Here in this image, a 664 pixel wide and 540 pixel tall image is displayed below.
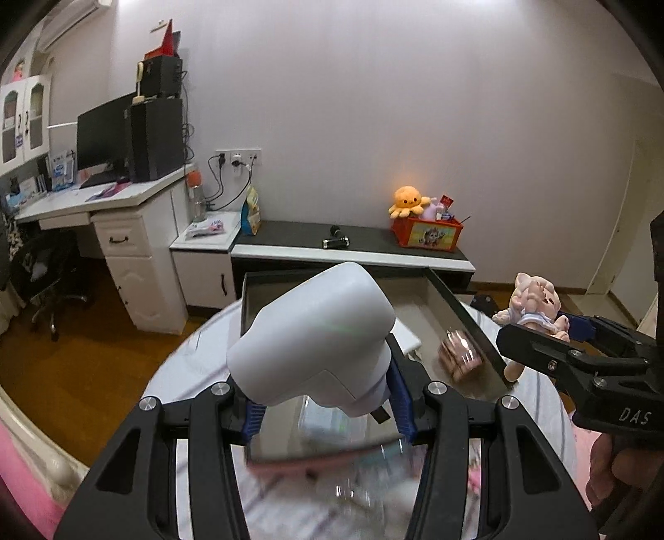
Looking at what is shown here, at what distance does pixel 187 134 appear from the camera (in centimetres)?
105.7

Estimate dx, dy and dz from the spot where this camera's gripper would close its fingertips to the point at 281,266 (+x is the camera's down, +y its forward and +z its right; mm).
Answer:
(-66, 962, -192)

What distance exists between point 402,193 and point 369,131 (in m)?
0.358

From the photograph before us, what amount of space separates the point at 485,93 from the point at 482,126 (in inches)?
8.26

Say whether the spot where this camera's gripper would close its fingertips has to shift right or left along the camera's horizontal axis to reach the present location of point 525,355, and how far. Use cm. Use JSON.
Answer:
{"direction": "right", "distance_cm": 10.1}

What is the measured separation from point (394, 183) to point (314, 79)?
2.254 feet

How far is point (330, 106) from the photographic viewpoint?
104.5cm

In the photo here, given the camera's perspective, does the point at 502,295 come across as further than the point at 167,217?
Yes

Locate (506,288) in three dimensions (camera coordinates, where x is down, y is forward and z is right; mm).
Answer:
(124, 1708, 1482)

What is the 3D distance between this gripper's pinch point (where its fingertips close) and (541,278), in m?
0.154

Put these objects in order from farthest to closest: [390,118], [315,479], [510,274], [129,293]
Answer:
[510,274], [390,118], [129,293], [315,479]

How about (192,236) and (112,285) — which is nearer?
(192,236)

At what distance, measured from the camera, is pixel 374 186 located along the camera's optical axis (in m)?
1.285

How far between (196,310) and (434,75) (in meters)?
1.766

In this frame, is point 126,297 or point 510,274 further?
point 510,274

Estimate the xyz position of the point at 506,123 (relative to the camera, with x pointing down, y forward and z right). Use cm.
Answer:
(-88.8, 103.7, 107.9)

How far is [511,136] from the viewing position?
1.078 metres

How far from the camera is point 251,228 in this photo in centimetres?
117.8

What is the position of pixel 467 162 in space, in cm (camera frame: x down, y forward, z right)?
(-63.0, 119.7, 80.5)

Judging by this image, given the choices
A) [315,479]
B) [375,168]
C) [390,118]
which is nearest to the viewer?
[315,479]

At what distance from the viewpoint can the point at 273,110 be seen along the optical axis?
1043mm

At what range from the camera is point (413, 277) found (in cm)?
38.7

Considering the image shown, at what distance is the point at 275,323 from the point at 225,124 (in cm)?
133.8

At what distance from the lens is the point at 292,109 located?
41.24 inches

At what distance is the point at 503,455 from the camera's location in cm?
4.3

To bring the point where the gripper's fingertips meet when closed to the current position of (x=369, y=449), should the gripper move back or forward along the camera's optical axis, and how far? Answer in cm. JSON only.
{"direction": "forward", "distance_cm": 3.4}

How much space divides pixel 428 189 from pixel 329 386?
1.437 m
